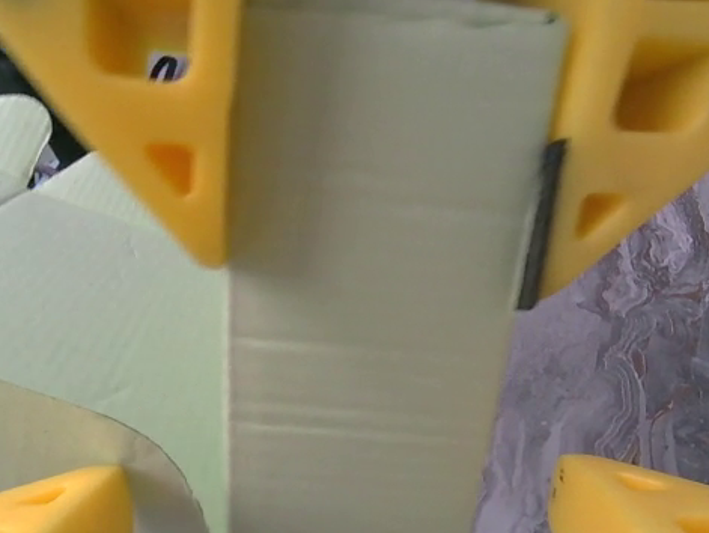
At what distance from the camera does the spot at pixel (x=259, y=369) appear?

About 8.3 centimetres.

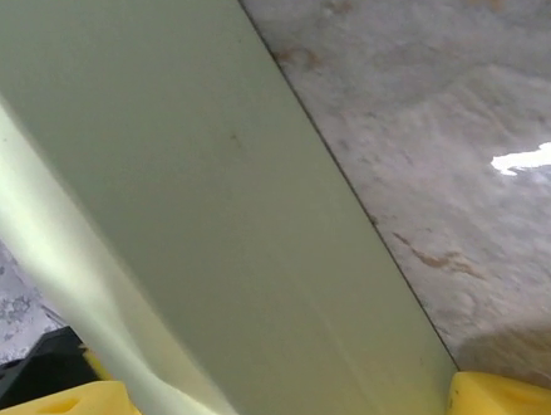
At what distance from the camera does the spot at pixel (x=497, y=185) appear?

About 6.7 centimetres.

